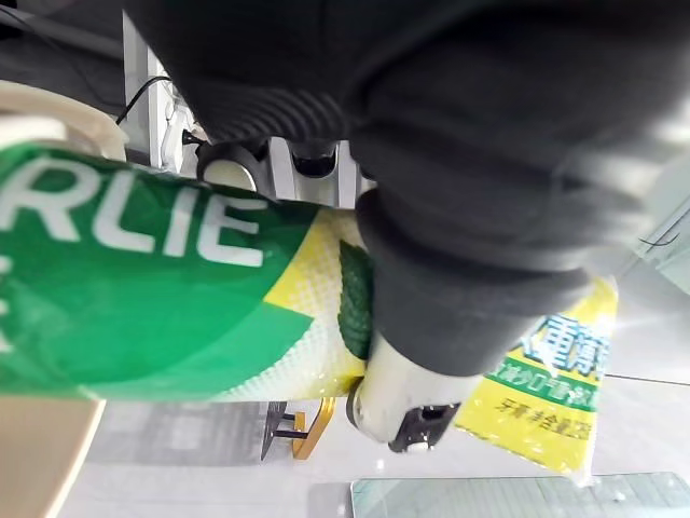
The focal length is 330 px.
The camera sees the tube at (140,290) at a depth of 6.5 cm.
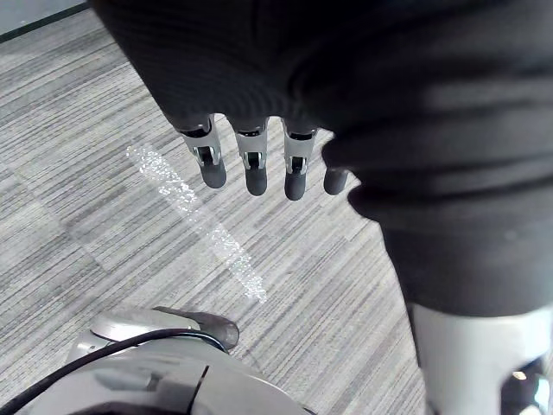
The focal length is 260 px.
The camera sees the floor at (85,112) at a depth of 53.2 cm.
